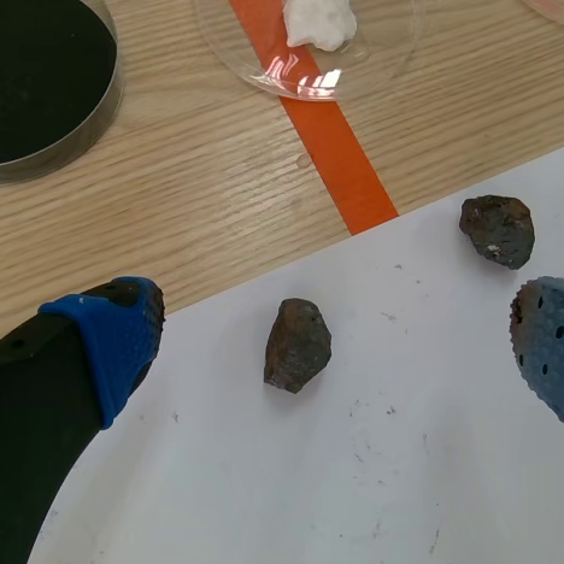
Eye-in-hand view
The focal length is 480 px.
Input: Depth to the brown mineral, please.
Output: 13.2 cm.
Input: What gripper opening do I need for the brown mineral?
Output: 2.0 cm.
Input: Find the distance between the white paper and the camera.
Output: 14.7 cm.
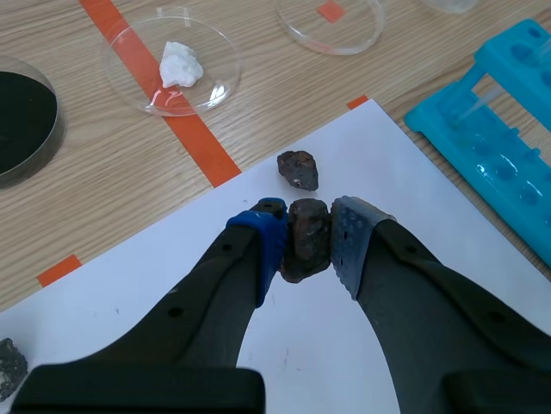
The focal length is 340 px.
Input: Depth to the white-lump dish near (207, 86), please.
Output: 23.2 cm.
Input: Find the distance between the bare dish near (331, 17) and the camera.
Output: 28.1 cm.
